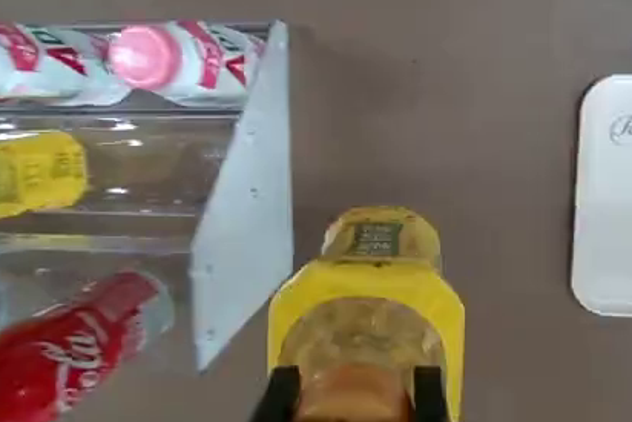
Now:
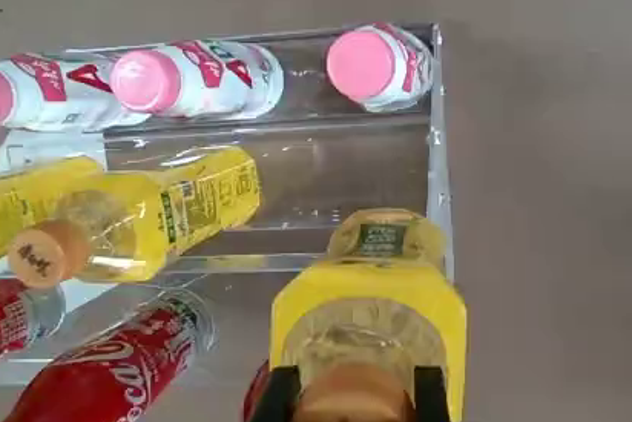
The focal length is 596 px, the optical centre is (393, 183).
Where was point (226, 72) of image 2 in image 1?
[44, 58]
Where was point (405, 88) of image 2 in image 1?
[205, 84]
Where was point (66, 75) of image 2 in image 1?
out of view
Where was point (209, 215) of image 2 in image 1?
[5, 194]
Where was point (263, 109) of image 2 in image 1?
[108, 98]
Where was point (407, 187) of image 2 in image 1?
hidden
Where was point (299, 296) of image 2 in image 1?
moved
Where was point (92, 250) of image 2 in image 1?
out of view
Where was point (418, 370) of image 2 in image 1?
on the gripper
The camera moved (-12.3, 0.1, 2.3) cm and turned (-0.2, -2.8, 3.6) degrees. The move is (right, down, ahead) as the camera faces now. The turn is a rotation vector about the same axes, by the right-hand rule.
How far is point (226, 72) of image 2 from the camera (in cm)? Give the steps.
Match in image 1: (44, 58)
Lens distortion: small
With the camera's turn undone = (44, 58) rotated by (0.2, 2.8, -3.6) degrees = (75, 80)
Shift in x = 75 - 226 = -151 px
Pixels from centre = 75 - 393 = -318 px
Depth = (focal length * move right - pixels from centre * move ahead) / shift = (596 * (-12.3) - (-318) * 2.3) / (-151) = (-7330.8 - (-731.4)) / (-151) = -6599.4 / (-151) = 43.7 cm
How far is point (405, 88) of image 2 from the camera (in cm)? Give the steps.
Match in image 1: (205, 84)
Lens distortion: small
With the camera's turn undone = (205, 84) rotated by (0.2, 2.8, -3.6) degrees = (231, 94)
Shift in x = 231 - 405 = -174 px
Pixels from centre = 231 - 393 = -162 px
Depth = (focal length * move right - pixels from centre * move ahead) / shift = (596 * (-12.3) - (-162) * 2.3) / (-174) = (-7330.8 - (-372.6)) / (-174) = -6958.2 / (-174) = 40.0 cm
